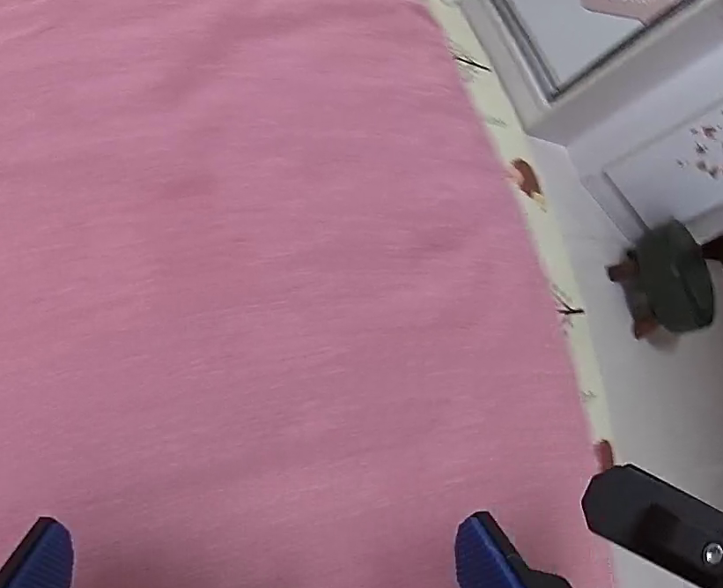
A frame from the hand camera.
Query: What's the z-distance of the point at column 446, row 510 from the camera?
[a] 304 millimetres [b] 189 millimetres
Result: [a]
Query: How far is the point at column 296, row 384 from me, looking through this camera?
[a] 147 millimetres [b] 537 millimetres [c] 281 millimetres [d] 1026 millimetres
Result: [c]
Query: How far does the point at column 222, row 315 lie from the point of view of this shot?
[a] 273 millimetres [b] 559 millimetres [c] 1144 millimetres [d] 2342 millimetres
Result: [a]
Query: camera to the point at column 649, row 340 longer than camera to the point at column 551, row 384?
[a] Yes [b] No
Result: [a]
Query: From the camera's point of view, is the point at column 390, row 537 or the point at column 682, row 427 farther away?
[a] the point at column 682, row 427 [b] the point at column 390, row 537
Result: [a]
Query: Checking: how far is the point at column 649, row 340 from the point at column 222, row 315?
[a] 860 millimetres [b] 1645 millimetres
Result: [b]
